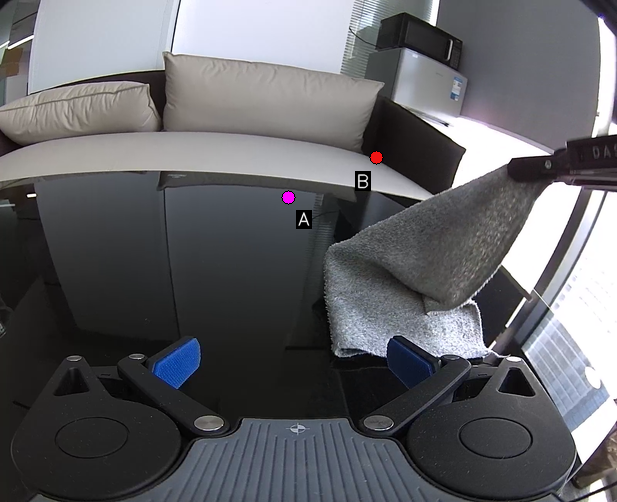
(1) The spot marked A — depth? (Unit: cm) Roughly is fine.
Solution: 46 centimeters.
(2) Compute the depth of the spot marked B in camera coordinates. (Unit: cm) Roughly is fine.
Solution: 132 centimeters.
